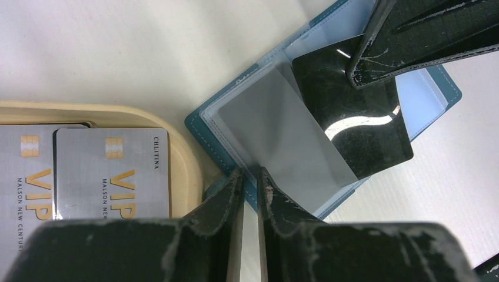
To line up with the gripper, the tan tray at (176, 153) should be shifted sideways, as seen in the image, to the right.
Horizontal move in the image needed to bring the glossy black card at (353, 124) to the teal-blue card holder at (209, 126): left.
